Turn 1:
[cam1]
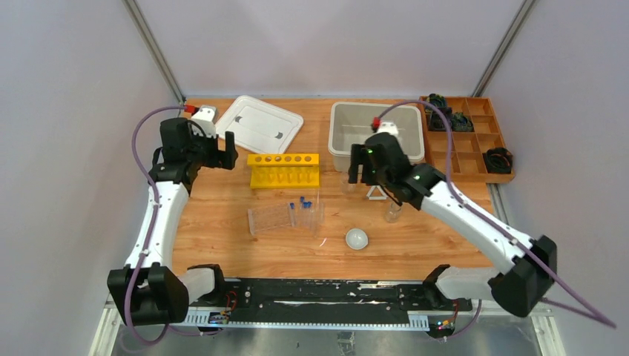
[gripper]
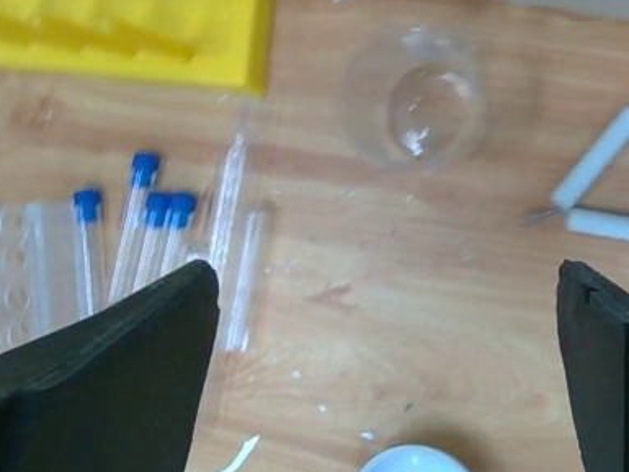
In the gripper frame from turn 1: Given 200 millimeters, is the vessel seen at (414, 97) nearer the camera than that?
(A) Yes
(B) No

(B)

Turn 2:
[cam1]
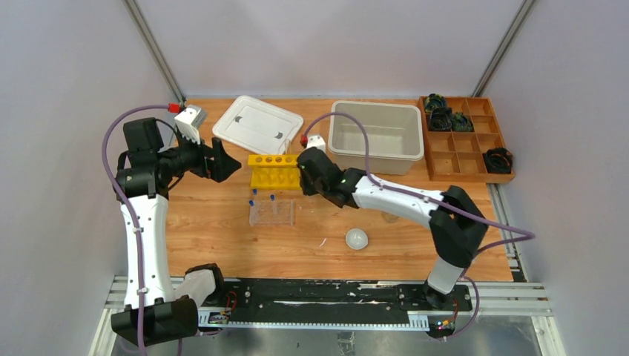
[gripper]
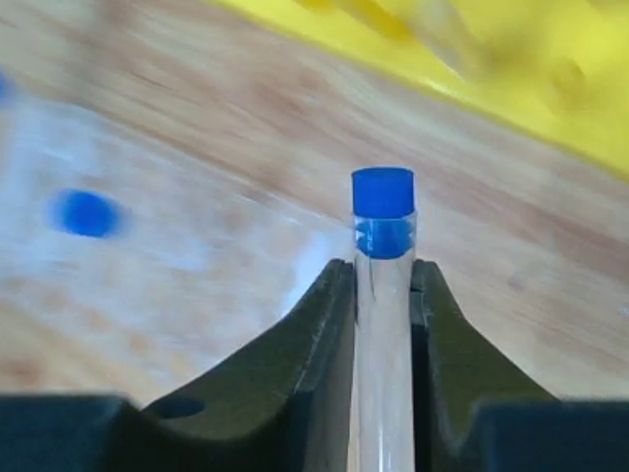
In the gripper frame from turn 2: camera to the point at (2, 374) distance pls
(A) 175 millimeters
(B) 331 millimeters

(B)

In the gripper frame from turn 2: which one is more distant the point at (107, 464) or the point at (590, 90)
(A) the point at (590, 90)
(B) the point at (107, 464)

(A)

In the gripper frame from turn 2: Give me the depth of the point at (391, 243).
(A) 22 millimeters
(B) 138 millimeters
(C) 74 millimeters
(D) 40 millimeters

(B)

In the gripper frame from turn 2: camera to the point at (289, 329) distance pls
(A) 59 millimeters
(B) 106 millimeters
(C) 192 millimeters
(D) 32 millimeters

(B)

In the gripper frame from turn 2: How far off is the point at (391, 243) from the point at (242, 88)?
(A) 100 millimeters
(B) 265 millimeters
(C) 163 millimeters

(C)

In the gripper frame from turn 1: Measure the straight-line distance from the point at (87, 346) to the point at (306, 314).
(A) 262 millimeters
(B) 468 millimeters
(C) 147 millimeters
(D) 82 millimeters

(A)

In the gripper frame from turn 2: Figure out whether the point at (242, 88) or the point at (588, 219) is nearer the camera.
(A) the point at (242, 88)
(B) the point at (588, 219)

(B)

